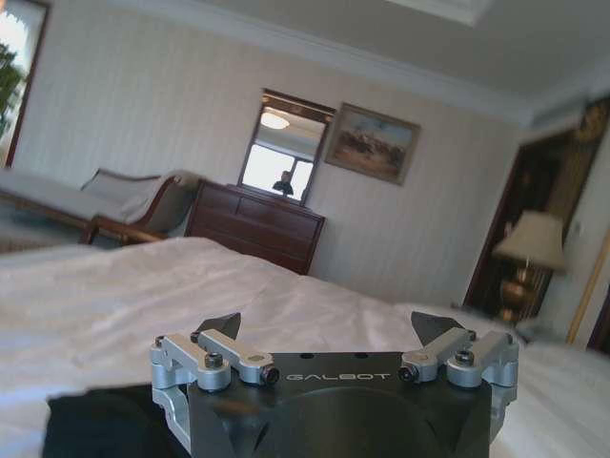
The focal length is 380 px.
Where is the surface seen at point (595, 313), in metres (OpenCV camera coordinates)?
(1.529, 0.421, 1.974)

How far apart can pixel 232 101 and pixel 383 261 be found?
2.139 meters

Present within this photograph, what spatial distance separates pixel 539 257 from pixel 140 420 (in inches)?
95.12

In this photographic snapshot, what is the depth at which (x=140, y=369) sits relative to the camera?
0.577m

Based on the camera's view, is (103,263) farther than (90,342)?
Yes

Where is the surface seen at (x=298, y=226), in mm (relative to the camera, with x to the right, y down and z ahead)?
(-65, -62, 3209)

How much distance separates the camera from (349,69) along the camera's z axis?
3565 mm

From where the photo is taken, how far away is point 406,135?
11.751ft

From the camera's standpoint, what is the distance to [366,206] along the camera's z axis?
3.649 meters

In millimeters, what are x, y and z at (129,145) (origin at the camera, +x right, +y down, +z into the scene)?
(-1749, -871, 3692)

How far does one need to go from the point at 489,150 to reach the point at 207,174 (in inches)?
107.24

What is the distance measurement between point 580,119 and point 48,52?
15.394 feet

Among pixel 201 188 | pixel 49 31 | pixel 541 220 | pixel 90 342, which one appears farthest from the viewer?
pixel 49 31

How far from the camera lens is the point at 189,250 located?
1.489 m

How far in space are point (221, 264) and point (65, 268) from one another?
2.049 ft

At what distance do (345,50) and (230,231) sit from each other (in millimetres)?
2014

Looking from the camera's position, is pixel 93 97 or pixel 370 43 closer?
pixel 370 43

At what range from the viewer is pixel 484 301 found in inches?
134.39

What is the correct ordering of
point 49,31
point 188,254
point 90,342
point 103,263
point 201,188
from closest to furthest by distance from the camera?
point 90,342, point 103,263, point 188,254, point 201,188, point 49,31

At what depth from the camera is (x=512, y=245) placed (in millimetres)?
2343

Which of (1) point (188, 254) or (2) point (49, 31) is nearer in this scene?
(1) point (188, 254)

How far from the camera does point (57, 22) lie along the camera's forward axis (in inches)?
143.19

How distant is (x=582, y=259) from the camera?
7.274ft
